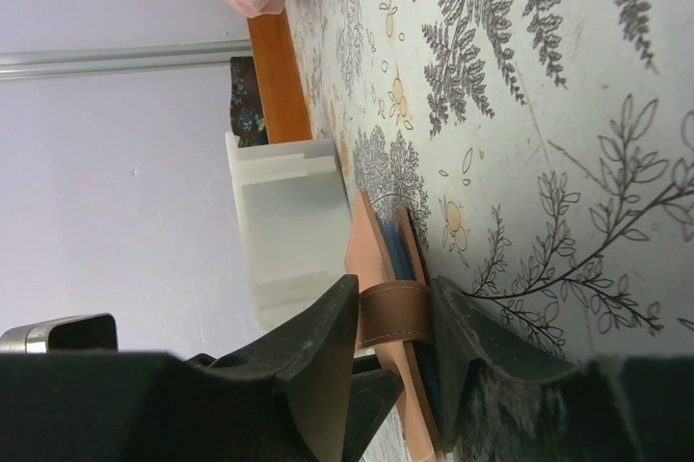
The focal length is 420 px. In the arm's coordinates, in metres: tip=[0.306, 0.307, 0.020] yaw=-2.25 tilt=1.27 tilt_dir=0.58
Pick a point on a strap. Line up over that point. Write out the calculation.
Strap: at (393, 315)
Where the gripper would land: (394, 286)
Gap right in the picture ≈ 0.011 m
Gap up in the picture ≈ -0.003 m
Picture right, in the arm's axes = (cos(yaw), sin(yaw)) = (cos(-2.25), sin(-2.25)) = (-0.628, -0.778)
Picture up, in the arm's axes = (-sin(yaw), cos(yaw)) = (0.778, -0.628)
Move = gap right × picture right + gap up × picture up = 0.011 × (-0.628, -0.778) + (-0.003) × (0.778, -0.628) = (-0.009, -0.007) m
Goal = tip + move = (0.306, 0.307) + (-0.009, -0.007) = (0.297, 0.300) m
Distance to move = √((-0.009)² + (-0.007)²) = 0.011 m
Lined up already (within 0.02 m)? 0.011 < 0.02, so yes
